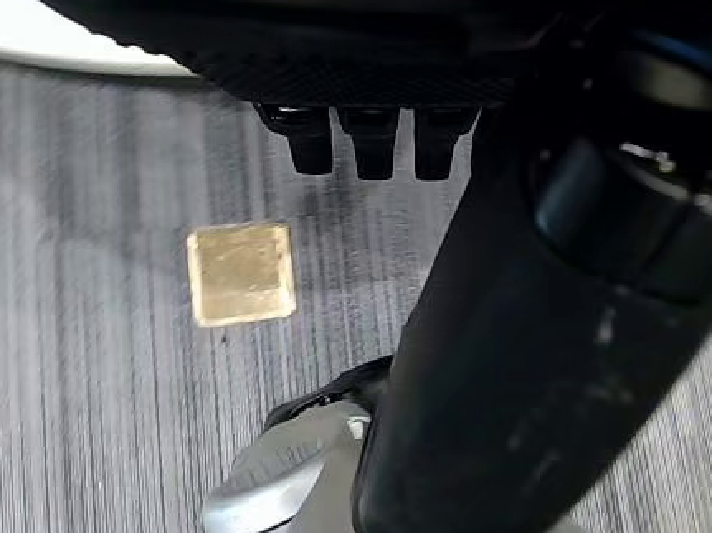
[request] Let me know the depth of the point at 151,167.
[reply] 0.618 metres
[request] Which one is less deep in the scene, the point at 612,502 or the point at 275,78?
[reply] the point at 275,78
[request] the point at 103,139 vs the point at 645,249, which is further away
[reply] the point at 103,139
[request] Can you tell if the point at 392,433 is closer to the camera than the point at 674,532? Yes or no?
[reply] yes
